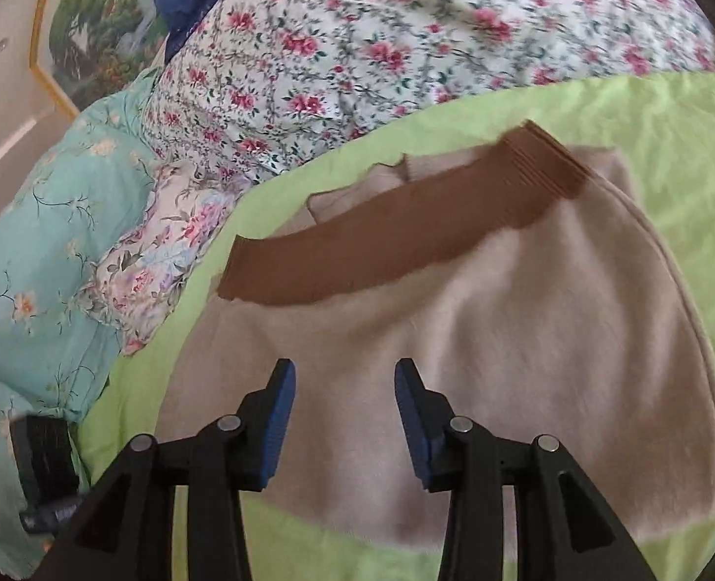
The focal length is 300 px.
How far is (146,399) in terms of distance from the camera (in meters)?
0.38

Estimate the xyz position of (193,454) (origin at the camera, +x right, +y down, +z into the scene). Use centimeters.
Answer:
(-4.1, 4.2, 6.1)

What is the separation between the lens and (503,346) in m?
0.14

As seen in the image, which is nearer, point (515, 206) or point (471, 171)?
point (515, 206)

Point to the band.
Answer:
(396, 250)

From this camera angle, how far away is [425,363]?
0.16 meters

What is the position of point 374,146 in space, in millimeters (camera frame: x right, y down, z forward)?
(24, -189, 368)

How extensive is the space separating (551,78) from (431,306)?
0.34m

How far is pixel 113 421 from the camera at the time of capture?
0.39 meters

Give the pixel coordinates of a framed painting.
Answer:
(96,29)

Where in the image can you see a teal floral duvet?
(27, 260)

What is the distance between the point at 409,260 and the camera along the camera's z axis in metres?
0.22

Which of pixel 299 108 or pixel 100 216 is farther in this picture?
pixel 100 216

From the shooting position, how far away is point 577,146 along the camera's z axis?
181 mm

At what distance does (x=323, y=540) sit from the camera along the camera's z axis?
0.438ft

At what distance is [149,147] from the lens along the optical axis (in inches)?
21.95

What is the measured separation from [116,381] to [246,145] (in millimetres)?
547

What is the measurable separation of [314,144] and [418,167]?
0.26 metres

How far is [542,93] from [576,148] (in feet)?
0.44

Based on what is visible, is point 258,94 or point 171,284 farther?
point 171,284
